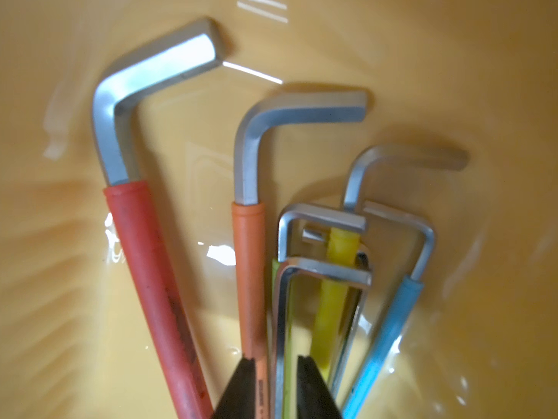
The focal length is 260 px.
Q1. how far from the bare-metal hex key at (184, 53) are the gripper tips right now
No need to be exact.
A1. 10 cm

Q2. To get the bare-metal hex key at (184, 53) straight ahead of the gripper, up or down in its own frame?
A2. up

